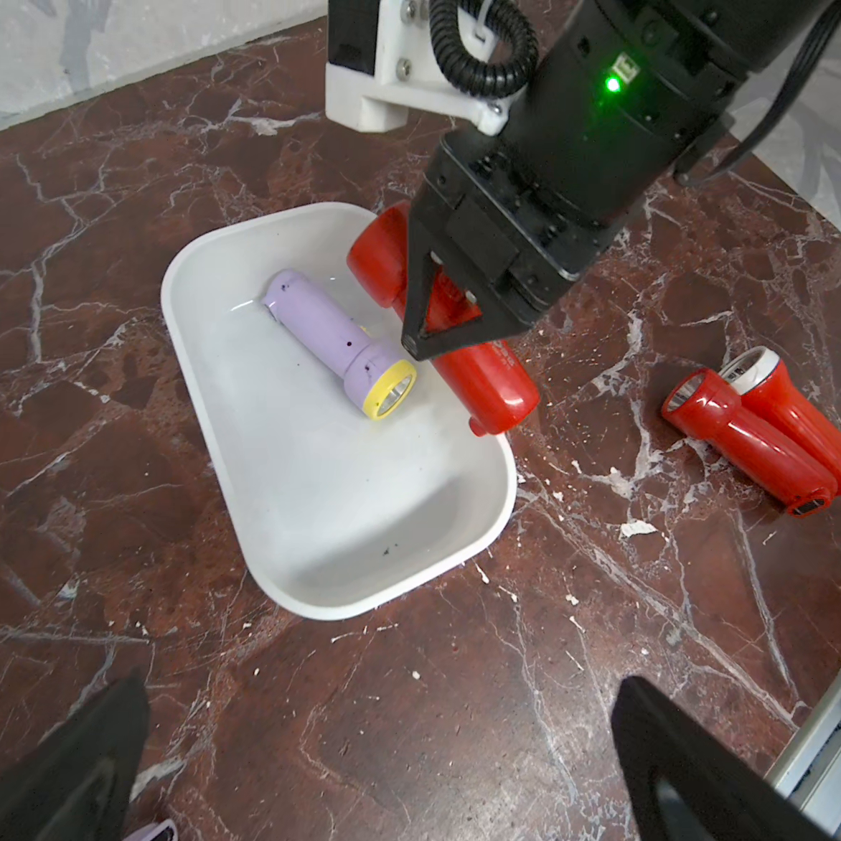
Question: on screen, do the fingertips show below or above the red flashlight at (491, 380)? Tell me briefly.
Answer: In the picture, the fingertips are below the red flashlight at (491, 380).

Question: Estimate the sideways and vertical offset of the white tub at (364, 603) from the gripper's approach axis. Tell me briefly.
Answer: Shift 1 centimetre to the left and 10 centimetres down.

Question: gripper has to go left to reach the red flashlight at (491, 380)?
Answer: No.

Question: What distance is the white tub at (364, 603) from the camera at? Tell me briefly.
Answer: I'd estimate 25 centimetres.

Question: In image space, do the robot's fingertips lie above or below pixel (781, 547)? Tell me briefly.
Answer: In the photo, the robot's fingertips are below pixel (781, 547).

